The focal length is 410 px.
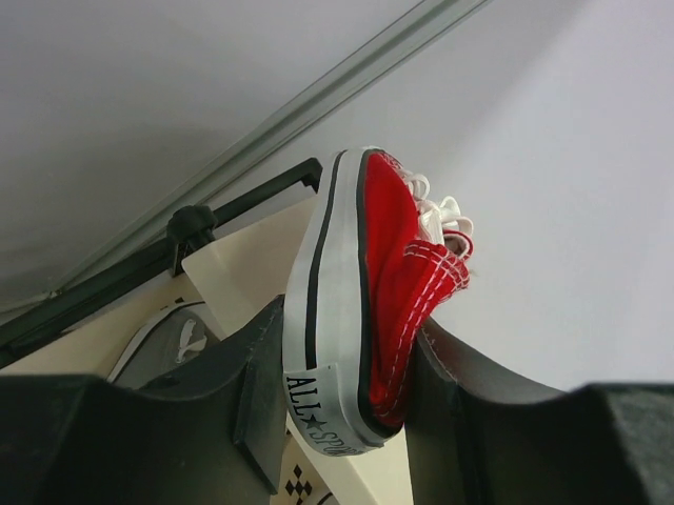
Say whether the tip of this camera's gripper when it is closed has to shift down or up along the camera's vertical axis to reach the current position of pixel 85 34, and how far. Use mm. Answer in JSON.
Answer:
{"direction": "up", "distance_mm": 153}

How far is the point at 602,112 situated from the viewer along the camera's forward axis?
0.380 meters

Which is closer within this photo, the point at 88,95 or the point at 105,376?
the point at 88,95

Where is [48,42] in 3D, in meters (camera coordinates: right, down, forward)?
(-0.175, -0.125, 0.242)

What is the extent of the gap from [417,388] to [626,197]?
1.304 feet

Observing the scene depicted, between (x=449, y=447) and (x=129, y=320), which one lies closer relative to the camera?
(x=449, y=447)

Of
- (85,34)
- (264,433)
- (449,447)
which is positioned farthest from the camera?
(85,34)

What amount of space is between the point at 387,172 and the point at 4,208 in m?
0.389

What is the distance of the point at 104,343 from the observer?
1.153ft

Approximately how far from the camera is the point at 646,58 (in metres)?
0.363

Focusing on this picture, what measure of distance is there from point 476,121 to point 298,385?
378 mm

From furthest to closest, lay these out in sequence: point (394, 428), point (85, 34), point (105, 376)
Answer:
1. point (105, 376)
2. point (85, 34)
3. point (394, 428)

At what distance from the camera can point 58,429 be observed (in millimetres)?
32

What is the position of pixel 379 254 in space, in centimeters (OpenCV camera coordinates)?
(1.2, 0.0, 12.8)

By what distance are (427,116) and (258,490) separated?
404 millimetres

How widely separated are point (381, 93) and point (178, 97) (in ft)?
0.661

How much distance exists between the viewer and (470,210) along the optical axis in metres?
0.433

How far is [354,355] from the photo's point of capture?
10.7 cm

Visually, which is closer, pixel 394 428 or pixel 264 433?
pixel 264 433

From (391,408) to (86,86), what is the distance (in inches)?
12.04

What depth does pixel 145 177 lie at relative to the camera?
43.9cm

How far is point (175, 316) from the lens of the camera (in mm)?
400

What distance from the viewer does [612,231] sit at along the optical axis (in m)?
0.398

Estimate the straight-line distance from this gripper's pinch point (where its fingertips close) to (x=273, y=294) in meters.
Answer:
0.095

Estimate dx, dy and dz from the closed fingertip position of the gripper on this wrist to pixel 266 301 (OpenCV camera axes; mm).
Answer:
(-42, 7, 77)

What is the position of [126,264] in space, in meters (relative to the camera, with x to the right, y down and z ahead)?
(-0.173, 0.009, 0.329)

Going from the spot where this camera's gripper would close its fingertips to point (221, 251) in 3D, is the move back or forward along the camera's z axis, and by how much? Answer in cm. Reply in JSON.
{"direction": "forward", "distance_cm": 6.4}
